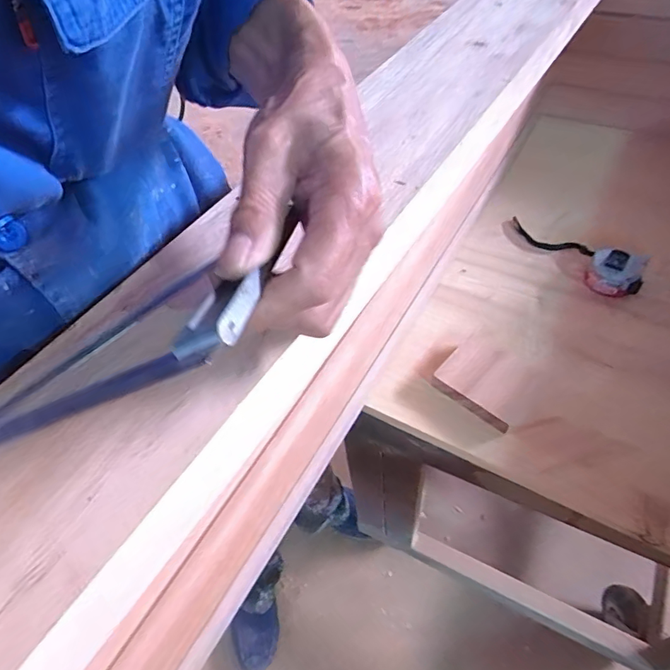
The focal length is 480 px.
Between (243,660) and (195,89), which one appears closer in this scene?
(195,89)

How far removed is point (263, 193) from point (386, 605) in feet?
3.370

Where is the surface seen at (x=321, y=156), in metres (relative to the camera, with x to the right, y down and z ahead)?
(-0.006, -0.073, 0.194)

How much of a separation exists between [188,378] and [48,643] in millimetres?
119

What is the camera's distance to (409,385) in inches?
21.41

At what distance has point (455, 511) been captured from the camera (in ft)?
3.572

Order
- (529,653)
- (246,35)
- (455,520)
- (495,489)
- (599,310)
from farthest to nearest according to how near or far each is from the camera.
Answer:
(455,520)
(529,653)
(599,310)
(495,489)
(246,35)

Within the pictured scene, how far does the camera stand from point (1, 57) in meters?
0.173

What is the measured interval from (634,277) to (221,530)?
1.720 feet

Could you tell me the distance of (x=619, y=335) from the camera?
0.571 m

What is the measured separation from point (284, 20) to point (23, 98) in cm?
13.0

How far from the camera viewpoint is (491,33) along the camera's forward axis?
1.459 ft

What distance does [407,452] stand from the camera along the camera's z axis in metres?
0.545

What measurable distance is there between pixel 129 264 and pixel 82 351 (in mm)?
84

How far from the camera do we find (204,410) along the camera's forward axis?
0.235 meters

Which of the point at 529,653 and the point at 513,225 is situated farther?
the point at 529,653

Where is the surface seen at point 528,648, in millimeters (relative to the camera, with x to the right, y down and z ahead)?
(361, 586, 889)

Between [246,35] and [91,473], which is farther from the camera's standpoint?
[246,35]

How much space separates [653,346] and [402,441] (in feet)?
1.012

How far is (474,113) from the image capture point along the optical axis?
1.214 feet

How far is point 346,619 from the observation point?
0.987 metres

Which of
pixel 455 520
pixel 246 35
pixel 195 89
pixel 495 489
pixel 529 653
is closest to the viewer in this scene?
pixel 246 35

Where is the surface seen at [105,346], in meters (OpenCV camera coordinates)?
(-0.124, 0.006, 0.256)
